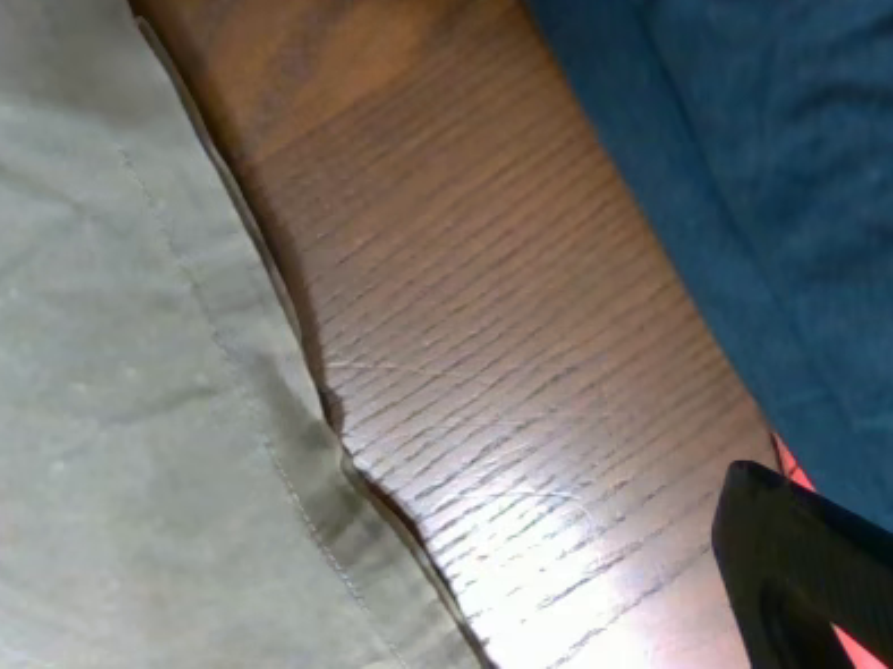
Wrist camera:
how much do we translate the arm in the plane at right angles to the fingers to target the dark navy blue cloth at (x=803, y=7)
I need it in cm.
=> right 9.9 cm, up 5.5 cm
How much farther forward along the gripper's axis is the dark navy blue cloth than the fingertips? I need it in cm.
=> 9.7 cm
